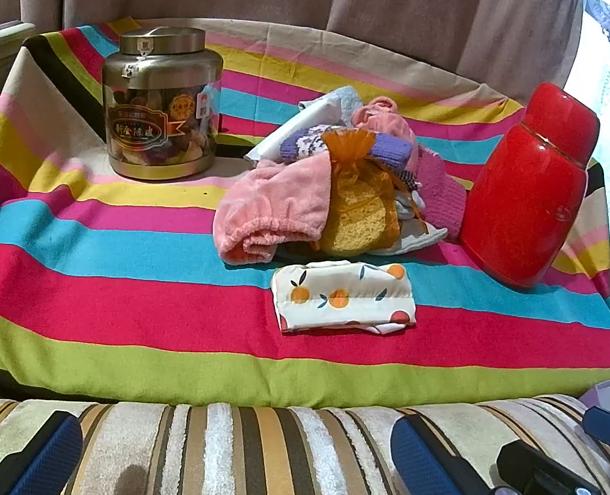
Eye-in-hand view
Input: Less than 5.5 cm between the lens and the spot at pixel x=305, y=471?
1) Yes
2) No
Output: 2
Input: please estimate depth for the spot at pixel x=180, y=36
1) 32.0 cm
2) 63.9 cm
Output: 1
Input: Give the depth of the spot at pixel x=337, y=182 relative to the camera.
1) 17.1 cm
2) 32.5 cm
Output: 2
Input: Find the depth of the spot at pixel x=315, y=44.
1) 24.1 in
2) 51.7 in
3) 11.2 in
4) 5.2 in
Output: 1
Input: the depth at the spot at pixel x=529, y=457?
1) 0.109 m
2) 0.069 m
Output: 1
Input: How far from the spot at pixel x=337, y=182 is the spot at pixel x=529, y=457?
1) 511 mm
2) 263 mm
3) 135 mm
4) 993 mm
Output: 2
